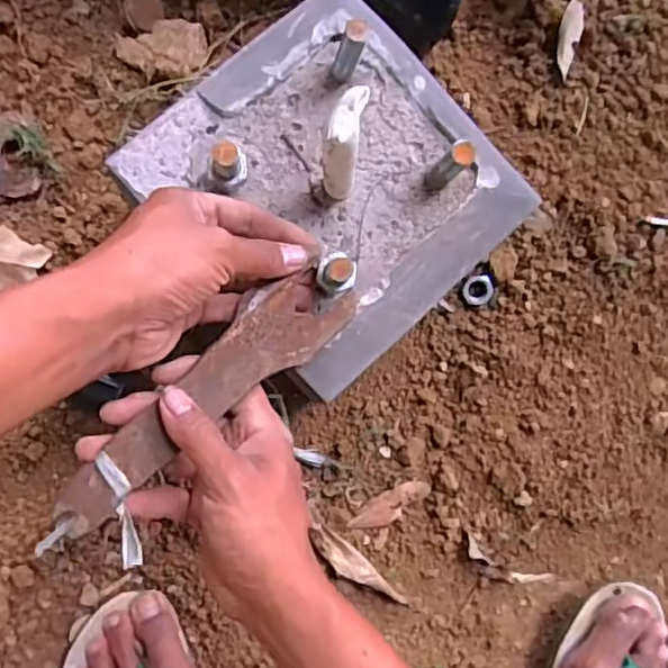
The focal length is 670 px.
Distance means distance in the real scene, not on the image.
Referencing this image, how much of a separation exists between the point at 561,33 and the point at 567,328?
26.0 cm

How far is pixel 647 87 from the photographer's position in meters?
0.604

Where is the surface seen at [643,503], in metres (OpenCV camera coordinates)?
(0.265, 0.145, 0.575)

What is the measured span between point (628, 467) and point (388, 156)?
1.120 ft

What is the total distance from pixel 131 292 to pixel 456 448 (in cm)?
33.3

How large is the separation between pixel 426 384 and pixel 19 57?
1.414 feet

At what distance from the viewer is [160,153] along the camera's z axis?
42.9 cm

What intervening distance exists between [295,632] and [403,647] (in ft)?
0.732

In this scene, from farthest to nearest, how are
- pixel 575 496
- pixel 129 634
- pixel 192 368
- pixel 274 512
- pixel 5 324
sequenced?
pixel 575 496 → pixel 129 634 → pixel 192 368 → pixel 274 512 → pixel 5 324

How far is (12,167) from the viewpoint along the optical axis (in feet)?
1.782

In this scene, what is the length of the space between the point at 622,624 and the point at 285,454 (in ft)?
1.042

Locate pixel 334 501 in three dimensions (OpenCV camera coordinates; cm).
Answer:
(0.0, 13.7, 55.1)

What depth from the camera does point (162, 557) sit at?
1.779 ft

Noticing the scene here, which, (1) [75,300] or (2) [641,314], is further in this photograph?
(2) [641,314]

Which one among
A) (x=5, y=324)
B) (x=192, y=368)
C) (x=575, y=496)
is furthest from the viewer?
(x=575, y=496)

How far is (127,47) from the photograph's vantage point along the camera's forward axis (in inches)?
21.61

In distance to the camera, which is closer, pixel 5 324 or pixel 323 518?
pixel 5 324

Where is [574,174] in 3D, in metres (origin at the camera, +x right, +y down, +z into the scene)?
(0.208, -0.138, 0.581)

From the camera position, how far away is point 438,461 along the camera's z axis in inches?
21.98

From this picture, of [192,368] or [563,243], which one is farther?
[563,243]

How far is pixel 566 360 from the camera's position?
57.7cm

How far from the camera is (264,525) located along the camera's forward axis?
1.150 feet

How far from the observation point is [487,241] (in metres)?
0.457
